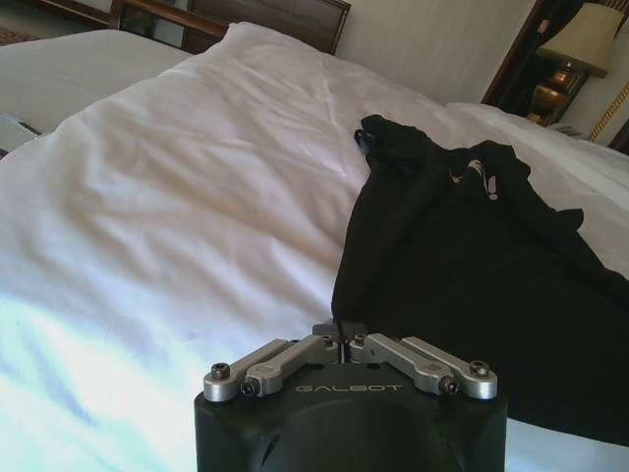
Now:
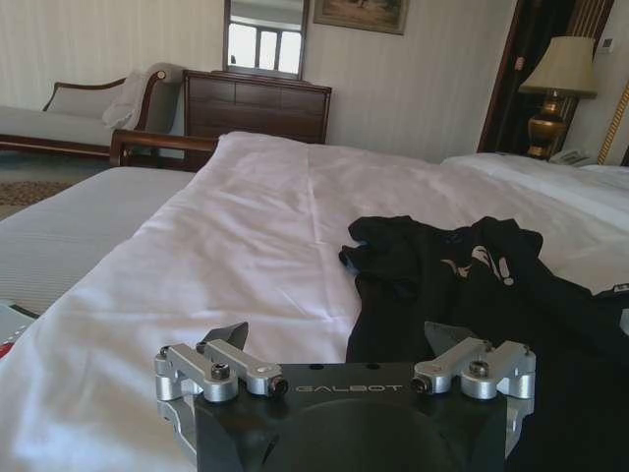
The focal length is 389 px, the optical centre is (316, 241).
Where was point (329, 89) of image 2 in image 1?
[348, 6]
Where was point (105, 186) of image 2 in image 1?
[106, 43]
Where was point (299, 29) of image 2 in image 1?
out of view
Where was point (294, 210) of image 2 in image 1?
[310, 96]
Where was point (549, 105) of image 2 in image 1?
[560, 75]
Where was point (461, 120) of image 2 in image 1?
[470, 73]
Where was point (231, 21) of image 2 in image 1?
out of view
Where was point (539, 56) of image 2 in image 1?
[564, 23]
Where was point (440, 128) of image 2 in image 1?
[448, 77]
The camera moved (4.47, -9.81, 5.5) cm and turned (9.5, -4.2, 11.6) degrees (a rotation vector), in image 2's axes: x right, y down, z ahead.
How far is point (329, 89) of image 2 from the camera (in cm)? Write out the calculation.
Match in image 1: (348, 6)
Lens distortion: small
Without the rotation = (348, 6) rotated by (-9.5, 4.2, -11.6) degrees = (335, 81)
Disparity in y = 81 - 89 = -8 px, too small to triangulate
Depth: about 308.6 cm
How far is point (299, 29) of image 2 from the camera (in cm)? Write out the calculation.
Match in image 1: out of view, so can't triangulate
Depth: about 330.7 cm
